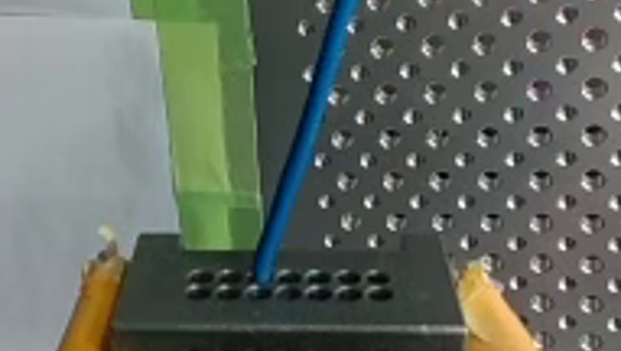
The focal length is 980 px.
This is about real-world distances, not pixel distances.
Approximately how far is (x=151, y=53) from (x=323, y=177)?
91mm

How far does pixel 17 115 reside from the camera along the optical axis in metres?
0.446

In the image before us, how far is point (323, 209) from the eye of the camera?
1.413 feet

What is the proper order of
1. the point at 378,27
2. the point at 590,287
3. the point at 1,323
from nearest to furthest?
the point at 378,27
the point at 590,287
the point at 1,323

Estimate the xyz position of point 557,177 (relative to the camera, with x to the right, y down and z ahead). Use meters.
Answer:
(0.100, 0.001, 0.402)

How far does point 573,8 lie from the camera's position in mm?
371

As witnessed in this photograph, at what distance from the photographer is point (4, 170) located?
1.527 feet

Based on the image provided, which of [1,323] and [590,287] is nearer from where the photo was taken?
[590,287]

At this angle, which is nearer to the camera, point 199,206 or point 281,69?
point 281,69

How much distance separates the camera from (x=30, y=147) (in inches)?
17.86

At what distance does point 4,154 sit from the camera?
46.0 centimetres

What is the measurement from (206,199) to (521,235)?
139 millimetres

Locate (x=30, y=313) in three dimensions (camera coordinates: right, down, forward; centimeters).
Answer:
(-14.7, 7.3, 51.1)

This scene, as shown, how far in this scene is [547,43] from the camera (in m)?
0.380

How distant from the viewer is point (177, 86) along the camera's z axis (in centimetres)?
41.7

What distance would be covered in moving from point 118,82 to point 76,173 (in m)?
0.057

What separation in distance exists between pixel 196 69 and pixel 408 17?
9.2 cm

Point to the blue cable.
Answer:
[352,8]
